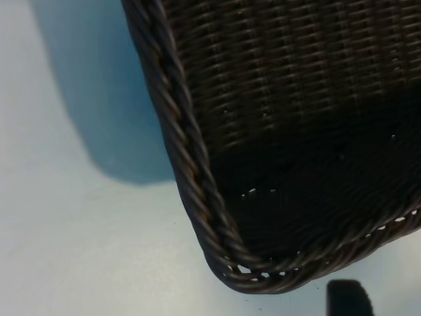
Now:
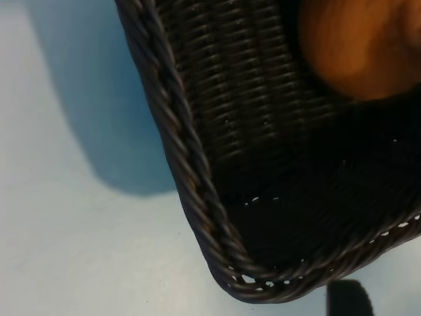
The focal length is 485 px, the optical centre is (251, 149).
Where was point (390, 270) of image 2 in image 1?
[385, 266]
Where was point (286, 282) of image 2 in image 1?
[281, 274]
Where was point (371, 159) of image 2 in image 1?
[370, 154]
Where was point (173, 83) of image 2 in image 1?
[174, 70]
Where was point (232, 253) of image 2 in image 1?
[228, 243]
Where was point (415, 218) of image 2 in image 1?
[412, 212]
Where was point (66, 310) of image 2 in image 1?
[60, 297]
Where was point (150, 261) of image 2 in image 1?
[145, 250]
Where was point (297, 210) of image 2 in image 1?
[295, 202]
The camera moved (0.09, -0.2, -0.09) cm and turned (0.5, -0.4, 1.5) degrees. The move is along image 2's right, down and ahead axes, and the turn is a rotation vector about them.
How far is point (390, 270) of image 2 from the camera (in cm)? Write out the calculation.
Same point in image 1: (385, 266)
Lens distortion: small
Without the rotation = (385, 266) rotated by (-0.5, 0.4, -1.5) degrees = (392, 267)
Shift in y = 267 − 270 = -3 px, too small to triangulate
Depth ≈ 27.6 cm
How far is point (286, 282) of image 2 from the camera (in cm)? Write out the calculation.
Same point in image 1: (281, 274)
Lens distortion: small
Without the rotation = (281, 274) rotated by (-0.5, 0.4, -1.5) degrees = (288, 278)
Shift in y = 278 − 282 = -4 px, too small to triangulate
Depth ≈ 17.0 cm
